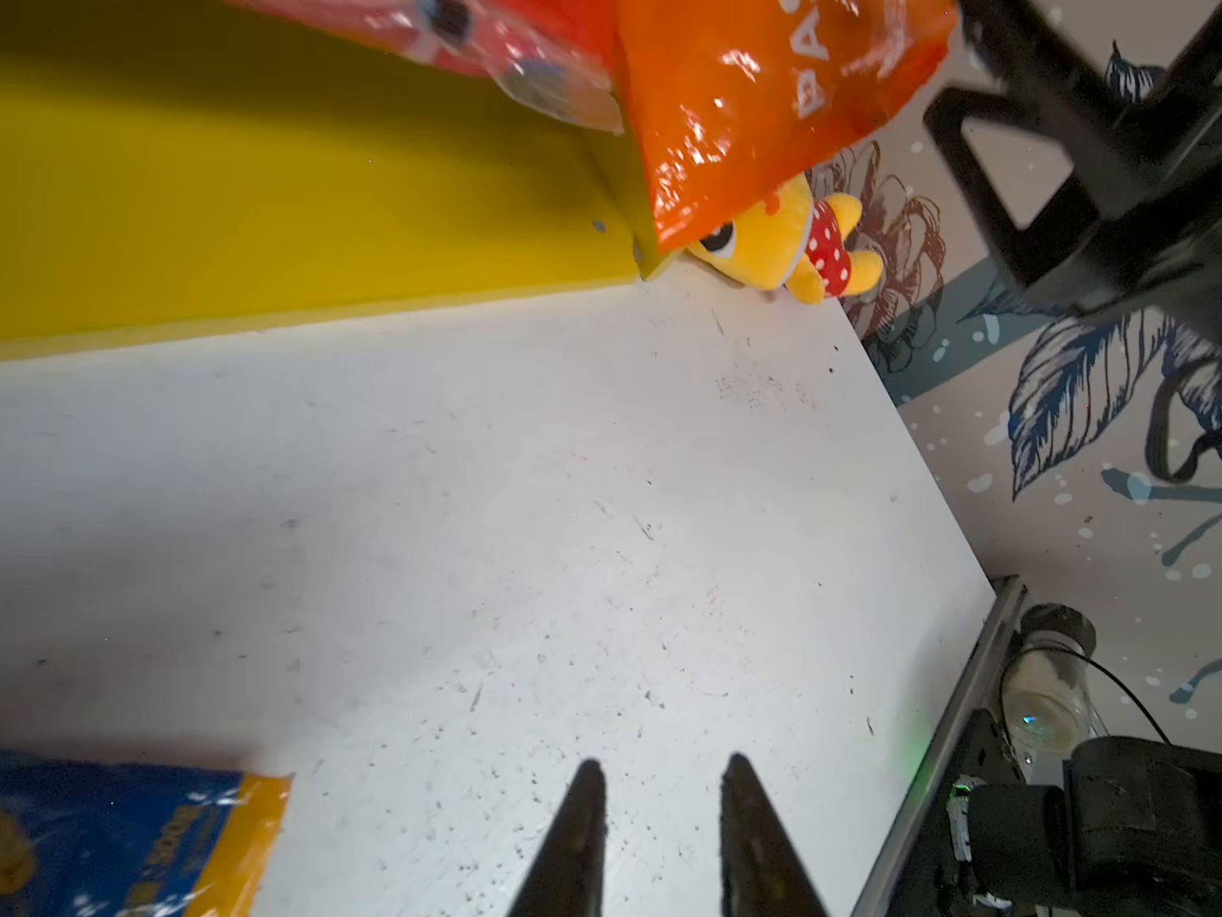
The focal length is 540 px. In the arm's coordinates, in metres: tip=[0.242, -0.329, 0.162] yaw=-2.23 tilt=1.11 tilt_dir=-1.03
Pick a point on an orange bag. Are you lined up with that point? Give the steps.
Orange bag: at (758, 82)
Where the gripper would land, going straight down: (411, 795)
Gap right in the picture ≈ 0.024 m
Gap up in the picture ≈ 0.199 m
Picture right, in the arm's axes = (cos(yaw), sin(yaw)) = (cos(-2.23), sin(-2.23)) = (-0.612, -0.790)
Picture up, in the arm's axes = (-sin(yaw), cos(yaw)) = (0.790, -0.612)
Move = gap right · picture right + gap up · picture up = 0.024 · (-0.612, -0.790) + 0.199 · (0.790, -0.612) = (0.143, -0.141) m
Goal = tip + move = (0.242, -0.329) + (0.143, -0.141) = (0.385, -0.470) m
Distance to move = √(0.143² + (-0.141)²) = 0.201 m
Lined up (within 0.02 m)? 0.201 ≥ 0.02, so no
